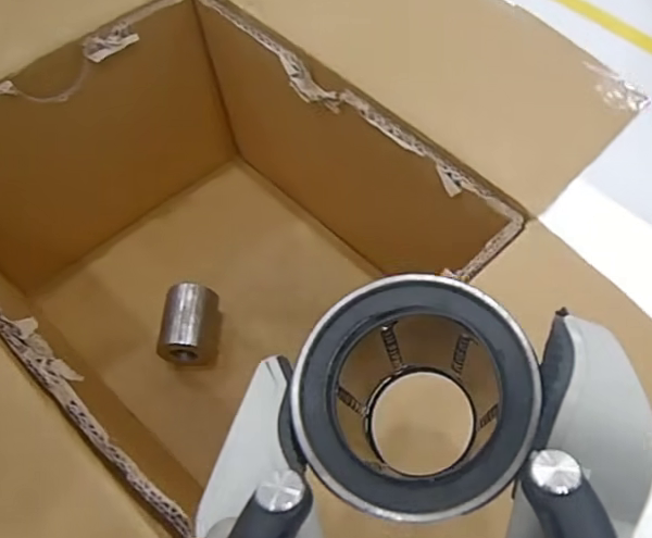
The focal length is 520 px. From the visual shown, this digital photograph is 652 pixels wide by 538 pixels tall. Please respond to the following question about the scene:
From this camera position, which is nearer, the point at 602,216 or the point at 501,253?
the point at 501,253

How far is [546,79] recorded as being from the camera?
1.042 feet

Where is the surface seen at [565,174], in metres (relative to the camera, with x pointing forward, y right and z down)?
(0.284, 0.132, -0.055)

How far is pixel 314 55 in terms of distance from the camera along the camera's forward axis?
35.6 cm

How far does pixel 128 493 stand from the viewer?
0.212 m

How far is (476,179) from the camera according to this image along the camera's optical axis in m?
0.296

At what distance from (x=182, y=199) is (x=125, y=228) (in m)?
0.053

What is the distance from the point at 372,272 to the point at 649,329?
246 mm

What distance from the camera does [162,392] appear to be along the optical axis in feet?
1.311

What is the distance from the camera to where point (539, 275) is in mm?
257

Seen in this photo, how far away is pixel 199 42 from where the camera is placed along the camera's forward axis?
0.441 meters

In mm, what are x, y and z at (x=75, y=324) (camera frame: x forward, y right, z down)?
(440, -194, 45)

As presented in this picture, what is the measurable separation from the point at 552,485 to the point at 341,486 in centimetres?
4.0

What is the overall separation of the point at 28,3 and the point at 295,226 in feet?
0.745

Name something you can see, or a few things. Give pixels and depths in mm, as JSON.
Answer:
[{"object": "sleeve", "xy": [419, 395], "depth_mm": 223}]

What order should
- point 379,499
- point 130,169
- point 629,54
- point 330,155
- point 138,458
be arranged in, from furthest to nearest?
point 629,54 → point 130,169 → point 330,155 → point 138,458 → point 379,499

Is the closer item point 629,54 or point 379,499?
point 379,499

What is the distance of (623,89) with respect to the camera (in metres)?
0.308
